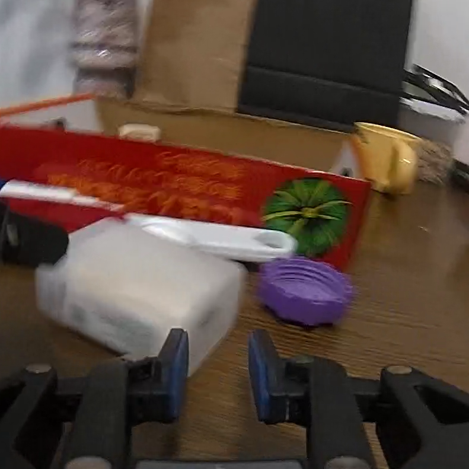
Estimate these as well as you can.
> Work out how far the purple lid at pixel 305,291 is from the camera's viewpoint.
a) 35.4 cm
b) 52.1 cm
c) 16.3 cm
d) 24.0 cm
d)
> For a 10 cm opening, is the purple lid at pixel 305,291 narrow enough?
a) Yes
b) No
a)
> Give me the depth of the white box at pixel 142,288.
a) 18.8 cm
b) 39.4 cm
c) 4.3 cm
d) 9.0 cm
a)
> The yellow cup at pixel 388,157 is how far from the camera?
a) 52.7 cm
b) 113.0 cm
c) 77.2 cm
a)
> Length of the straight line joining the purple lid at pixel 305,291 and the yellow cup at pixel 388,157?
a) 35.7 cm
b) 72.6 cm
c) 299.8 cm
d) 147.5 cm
a)
